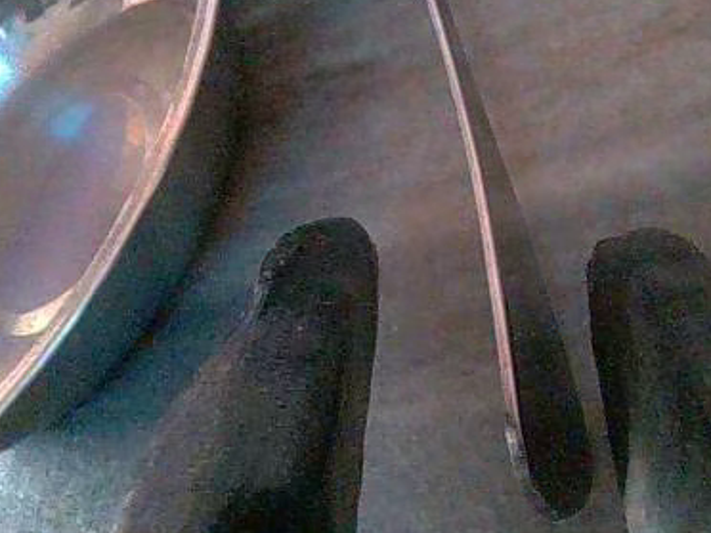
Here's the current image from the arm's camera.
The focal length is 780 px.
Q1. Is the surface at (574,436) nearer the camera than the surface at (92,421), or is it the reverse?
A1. The surface at (574,436)

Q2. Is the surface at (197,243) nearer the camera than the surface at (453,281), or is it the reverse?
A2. The surface at (453,281)

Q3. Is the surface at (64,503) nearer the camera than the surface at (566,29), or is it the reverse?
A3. The surface at (566,29)

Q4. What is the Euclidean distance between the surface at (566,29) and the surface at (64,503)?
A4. Around 13.4 centimeters

